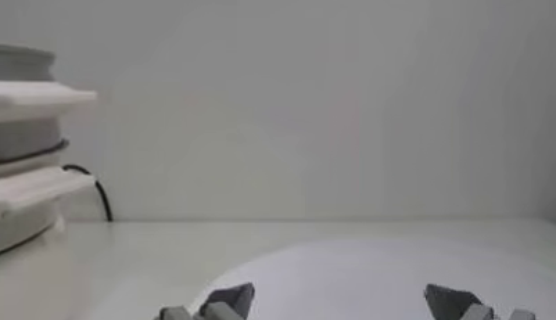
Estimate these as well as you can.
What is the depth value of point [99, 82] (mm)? Close to 660 millimetres.
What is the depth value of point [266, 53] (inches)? 24.6 inches from the camera.
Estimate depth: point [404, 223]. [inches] 24.6 inches, roughly.
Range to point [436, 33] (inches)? Roughly 23.3 inches.
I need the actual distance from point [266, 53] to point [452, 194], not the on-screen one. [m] They're about 0.326 metres apart.
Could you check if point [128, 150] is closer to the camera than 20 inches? no
